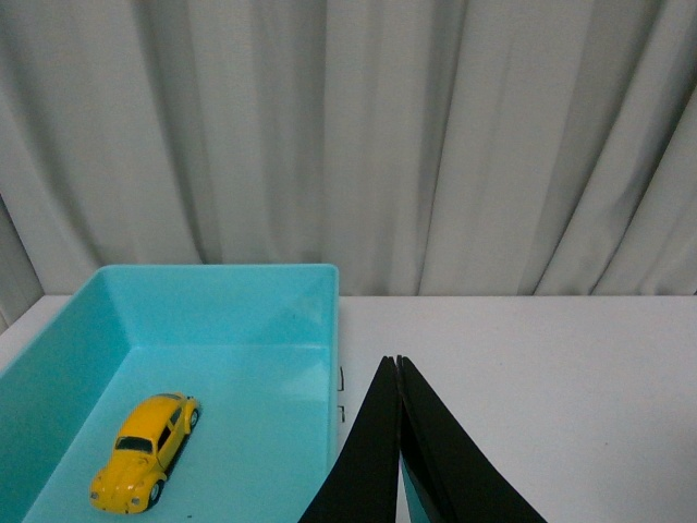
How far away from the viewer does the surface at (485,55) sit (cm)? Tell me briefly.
From the lens, the surface at (485,55) is about 39.6cm away.
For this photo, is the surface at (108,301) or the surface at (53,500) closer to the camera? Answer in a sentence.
Comparing the surface at (108,301) with the surface at (53,500), the nearer to the camera is the surface at (53,500).
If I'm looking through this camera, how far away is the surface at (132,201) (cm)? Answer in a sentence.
Seen from the camera, the surface at (132,201) lies at a depth of 48.2cm.
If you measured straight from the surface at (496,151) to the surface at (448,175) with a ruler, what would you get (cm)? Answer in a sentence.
The 3D distance between the surface at (496,151) and the surface at (448,175) comes to 5.4cm.
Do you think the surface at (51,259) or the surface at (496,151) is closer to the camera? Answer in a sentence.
Of the surface at (51,259) and the surface at (496,151), the lower depth value goes to the surface at (496,151).
